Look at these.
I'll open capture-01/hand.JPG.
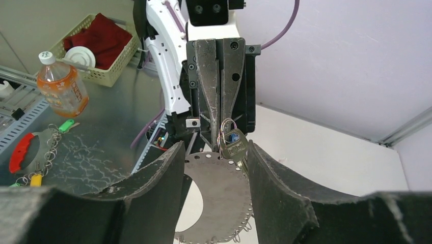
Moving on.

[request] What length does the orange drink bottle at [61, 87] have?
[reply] 19.5 cm
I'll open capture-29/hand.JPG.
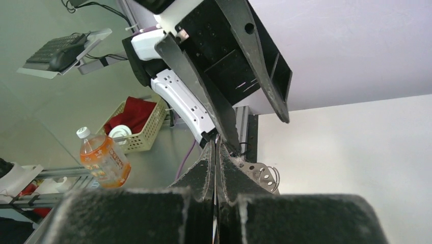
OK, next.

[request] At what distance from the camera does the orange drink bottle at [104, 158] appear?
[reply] 59.5 cm
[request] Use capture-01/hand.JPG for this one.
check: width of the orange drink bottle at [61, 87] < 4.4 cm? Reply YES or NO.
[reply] NO
